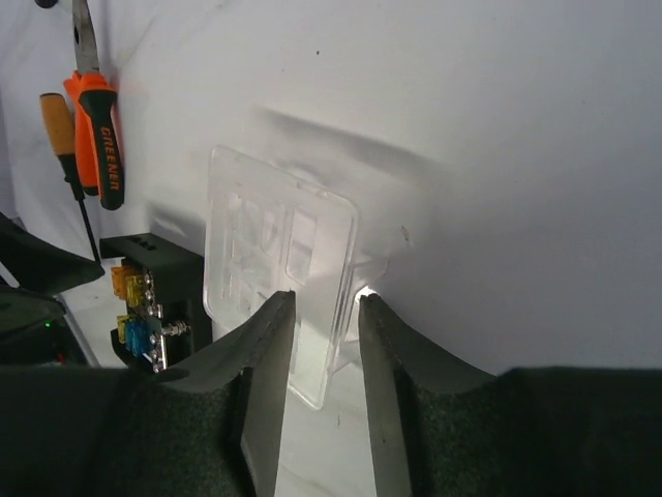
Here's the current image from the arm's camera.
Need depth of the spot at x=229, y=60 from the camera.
Close to 194 mm.
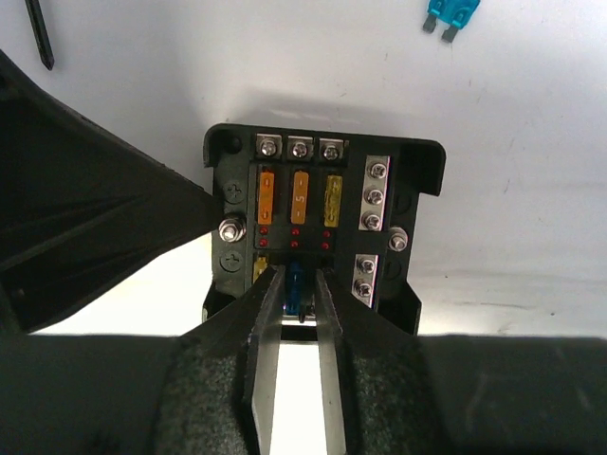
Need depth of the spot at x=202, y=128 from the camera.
Close to 165 mm.
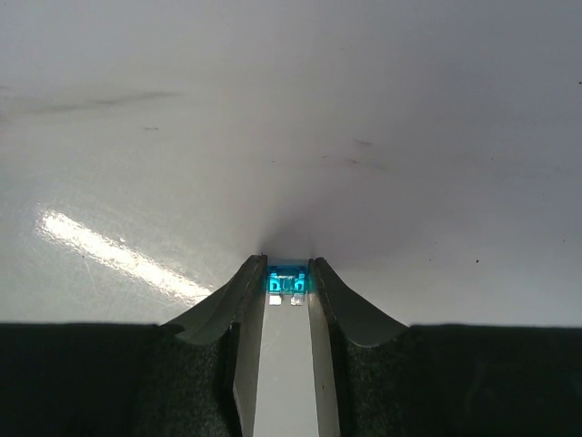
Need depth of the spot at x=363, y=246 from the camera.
Close to 155 mm.
